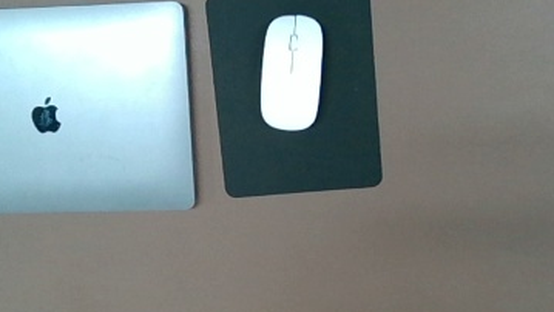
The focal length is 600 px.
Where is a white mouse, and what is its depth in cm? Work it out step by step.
Pixel: (292, 45)
Edge pixels: (291, 16), (291, 130)
Apparent size = 130 - 16 = 114 px
Physical size ≈ 11.2 cm
Distance from the camera = focal length · physical size / apparent size = 600 · 11.2 / 114 = 58.9 cm
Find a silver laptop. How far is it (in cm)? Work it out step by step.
Pixel: (42, 110)
Edge pixels: (39, 7), (48, 211)
Apparent size = √((48 - 39)² + (211 - 7)²) = 204 px
Physical size ≈ 21.2 cm
Distance from the camera = focal length · physical size / apparent size = 600 · 21.2 / 204 = 62.4 cm
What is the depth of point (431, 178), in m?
0.62
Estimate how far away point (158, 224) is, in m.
0.64
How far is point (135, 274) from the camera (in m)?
0.65
